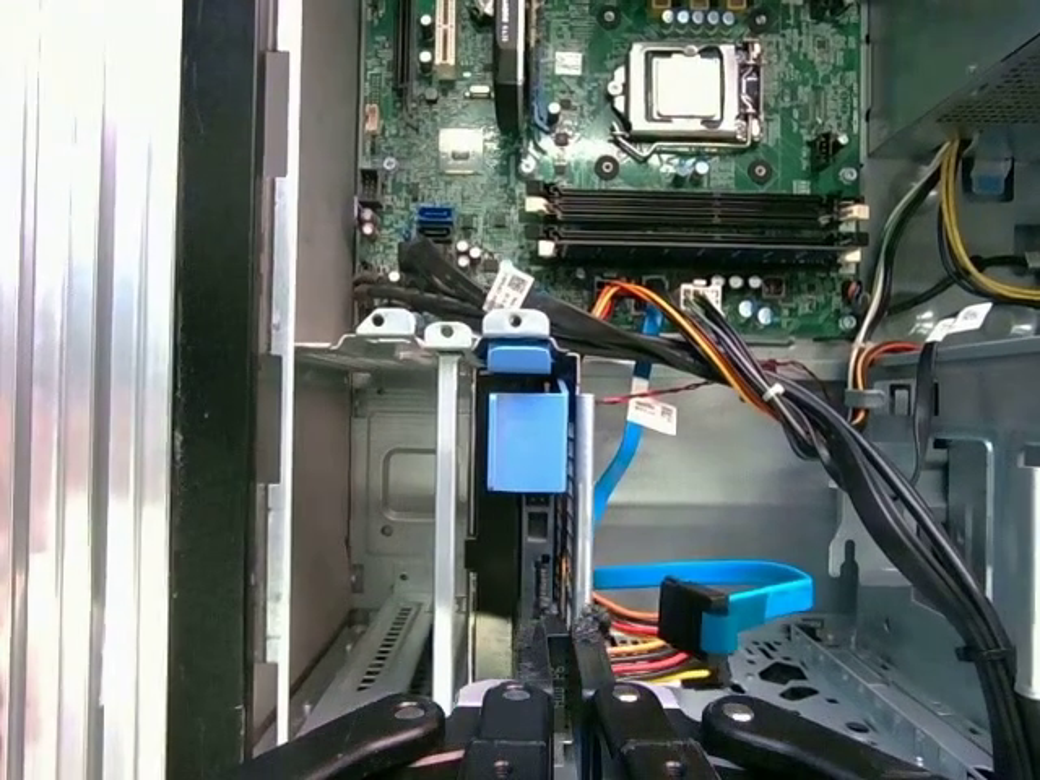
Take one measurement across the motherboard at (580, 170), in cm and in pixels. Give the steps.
Physical size ~ 23.9 cm
Edge pixels: (361, 170), (858, 170)
Size in pixels = 858 - 361 = 497 px
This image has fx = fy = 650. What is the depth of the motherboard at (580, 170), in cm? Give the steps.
Depth = focal length * physical size / size in pixels = 650 * 23.9 / 497 = 31.3 cm
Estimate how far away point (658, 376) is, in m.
0.272
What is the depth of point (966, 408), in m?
0.236
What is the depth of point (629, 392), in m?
0.290
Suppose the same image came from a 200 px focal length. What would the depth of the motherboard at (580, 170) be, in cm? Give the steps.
Depth = focal length * physical size / size in pixels = 200 * 23.9 / 497 = 9.6 cm
